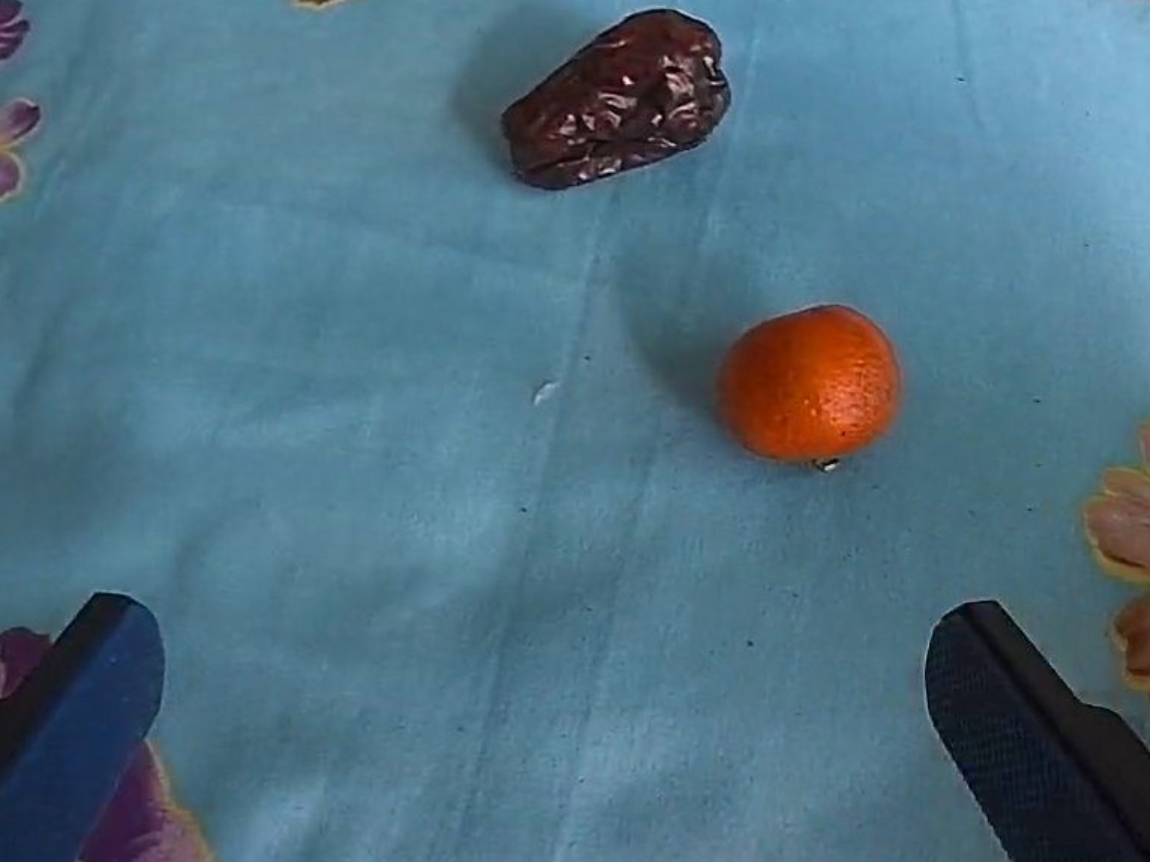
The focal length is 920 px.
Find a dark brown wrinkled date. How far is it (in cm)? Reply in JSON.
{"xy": [641, 89], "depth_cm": 20.1}
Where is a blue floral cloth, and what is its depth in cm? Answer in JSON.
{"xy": [541, 855], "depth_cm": 14.5}
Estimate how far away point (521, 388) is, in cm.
19.5
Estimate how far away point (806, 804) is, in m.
0.147
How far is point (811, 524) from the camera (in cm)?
17.7
